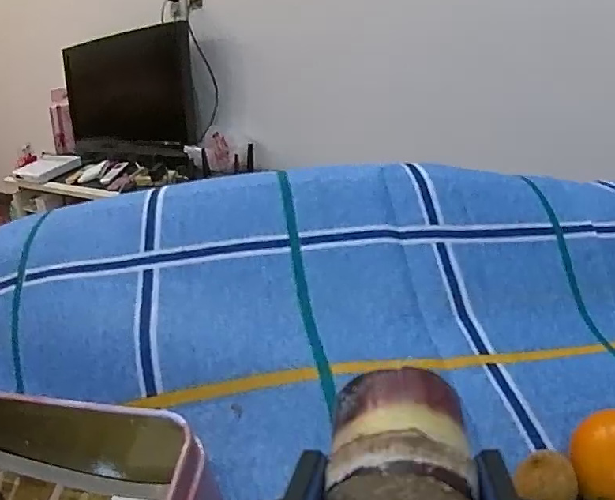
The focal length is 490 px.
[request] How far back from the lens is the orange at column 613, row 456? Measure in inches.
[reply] That's 5.2 in.
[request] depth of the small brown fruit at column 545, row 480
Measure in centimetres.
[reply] 13.4 cm or so.
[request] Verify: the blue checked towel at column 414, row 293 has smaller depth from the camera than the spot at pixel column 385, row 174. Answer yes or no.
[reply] Yes.
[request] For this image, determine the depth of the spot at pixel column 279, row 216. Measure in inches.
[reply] Somewhere near 10.3 in.
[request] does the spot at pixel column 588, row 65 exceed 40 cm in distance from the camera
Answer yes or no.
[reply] Yes.
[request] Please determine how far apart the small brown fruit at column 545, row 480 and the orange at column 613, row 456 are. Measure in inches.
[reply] approx 1.1 in
